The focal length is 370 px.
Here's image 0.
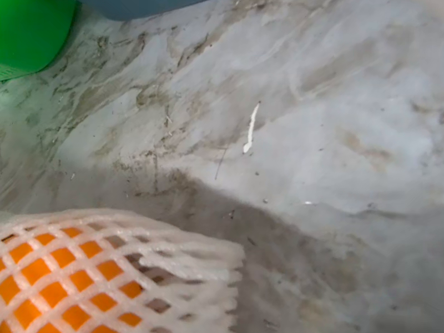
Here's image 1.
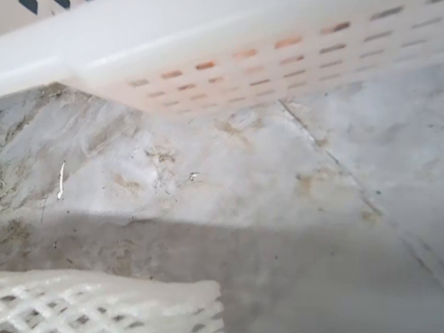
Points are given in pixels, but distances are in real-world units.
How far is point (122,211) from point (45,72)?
11 centimeters.
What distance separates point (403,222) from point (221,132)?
7 centimeters.
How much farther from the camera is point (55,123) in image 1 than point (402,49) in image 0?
6 centimeters.
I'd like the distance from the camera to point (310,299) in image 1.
14 centimeters.
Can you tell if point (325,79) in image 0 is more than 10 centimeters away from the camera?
Yes.
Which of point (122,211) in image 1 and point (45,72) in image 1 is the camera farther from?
Point (122,211) in image 1.
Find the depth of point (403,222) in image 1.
14 centimeters.
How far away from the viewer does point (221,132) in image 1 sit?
17 centimeters.
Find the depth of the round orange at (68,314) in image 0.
10 centimeters.
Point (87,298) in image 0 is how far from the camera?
10 centimeters.
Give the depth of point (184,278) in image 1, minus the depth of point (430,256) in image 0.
4 centimeters.
